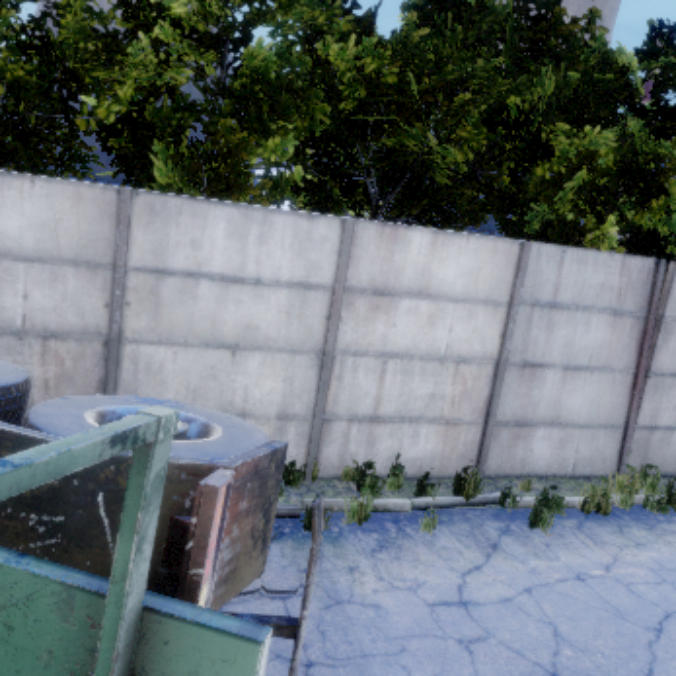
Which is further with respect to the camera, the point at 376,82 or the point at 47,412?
the point at 376,82

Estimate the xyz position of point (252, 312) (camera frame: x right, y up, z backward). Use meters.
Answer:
(-1.11, 0.35, -8.03)

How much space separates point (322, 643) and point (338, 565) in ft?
4.09

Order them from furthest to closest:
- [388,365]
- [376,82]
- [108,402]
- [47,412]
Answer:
[376,82] → [388,365] → [108,402] → [47,412]

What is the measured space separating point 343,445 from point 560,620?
3.50m

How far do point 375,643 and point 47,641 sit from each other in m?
4.36

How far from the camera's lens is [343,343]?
8.59 meters

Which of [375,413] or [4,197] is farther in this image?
[375,413]

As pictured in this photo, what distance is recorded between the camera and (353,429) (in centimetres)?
901

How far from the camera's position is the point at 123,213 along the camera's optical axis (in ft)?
23.7

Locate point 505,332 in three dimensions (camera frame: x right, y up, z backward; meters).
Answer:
(2.48, 0.11, -9.26)

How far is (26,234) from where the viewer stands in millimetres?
7040

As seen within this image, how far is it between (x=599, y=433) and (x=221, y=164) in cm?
742

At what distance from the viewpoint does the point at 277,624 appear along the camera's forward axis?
3.08 m

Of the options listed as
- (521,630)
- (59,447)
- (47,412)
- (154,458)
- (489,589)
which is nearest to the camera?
(59,447)

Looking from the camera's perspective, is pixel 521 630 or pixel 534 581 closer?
pixel 521 630

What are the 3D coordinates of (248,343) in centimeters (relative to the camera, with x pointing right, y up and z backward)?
(-117, -6, -814)

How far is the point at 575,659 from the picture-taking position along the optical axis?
6.28 m

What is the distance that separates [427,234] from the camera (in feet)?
27.9

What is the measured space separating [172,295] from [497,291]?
15.1 ft

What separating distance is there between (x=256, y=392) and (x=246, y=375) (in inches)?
11.4

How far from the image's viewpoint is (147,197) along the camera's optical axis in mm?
7241

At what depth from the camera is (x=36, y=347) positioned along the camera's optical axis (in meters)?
7.42
